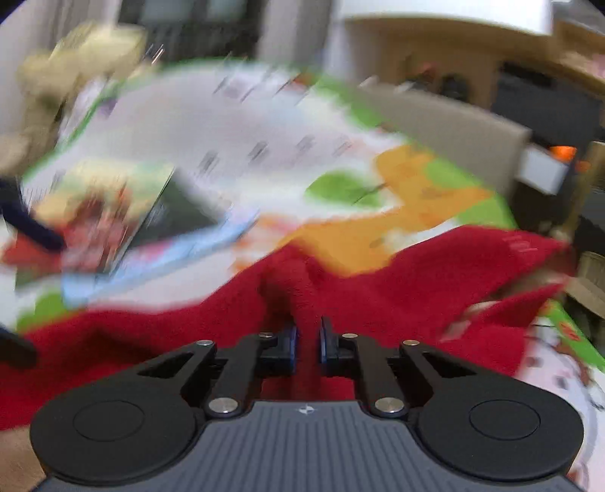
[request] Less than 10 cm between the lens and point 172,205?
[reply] No.
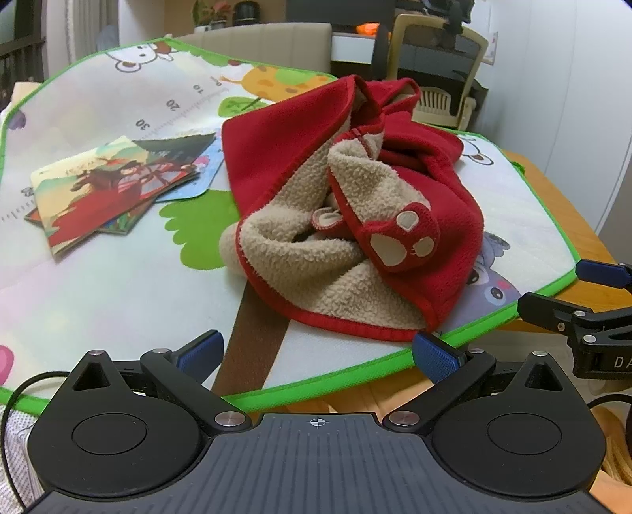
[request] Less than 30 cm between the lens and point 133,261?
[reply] Yes.
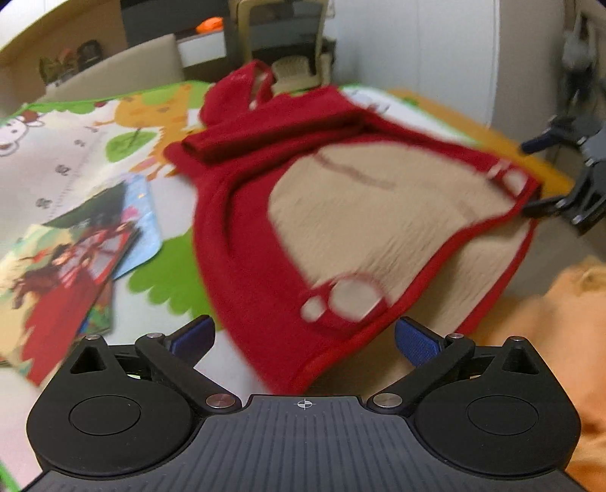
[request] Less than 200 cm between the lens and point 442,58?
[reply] Yes.
